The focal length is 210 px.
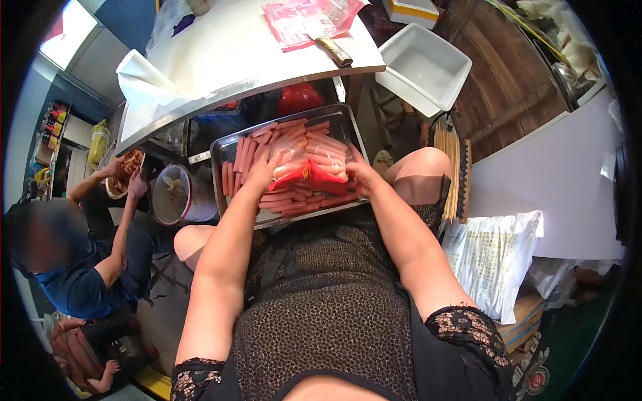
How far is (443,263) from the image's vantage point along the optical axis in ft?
0.921

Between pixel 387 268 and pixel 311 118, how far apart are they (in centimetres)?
49.2

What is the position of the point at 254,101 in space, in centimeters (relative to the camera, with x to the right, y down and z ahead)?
(-30.7, -44.8, 89.3)

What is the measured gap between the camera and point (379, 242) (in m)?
0.447

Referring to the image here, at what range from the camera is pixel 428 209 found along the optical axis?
0.398m

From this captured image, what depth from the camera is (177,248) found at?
412 millimetres

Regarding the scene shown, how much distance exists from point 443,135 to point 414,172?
363 mm

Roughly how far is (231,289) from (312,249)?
0.682 ft

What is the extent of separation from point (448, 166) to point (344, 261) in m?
0.312

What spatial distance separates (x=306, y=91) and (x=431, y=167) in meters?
0.565

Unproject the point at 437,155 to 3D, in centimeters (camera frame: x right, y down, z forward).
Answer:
(26.8, -8.5, 40.1)

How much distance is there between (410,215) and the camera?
1.209 ft

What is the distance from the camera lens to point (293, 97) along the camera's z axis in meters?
0.744

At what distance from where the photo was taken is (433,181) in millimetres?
396

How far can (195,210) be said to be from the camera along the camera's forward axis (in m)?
0.728

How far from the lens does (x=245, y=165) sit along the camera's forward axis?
61.7cm

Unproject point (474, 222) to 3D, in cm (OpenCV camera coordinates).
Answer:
(60.1, 10.8, 61.6)
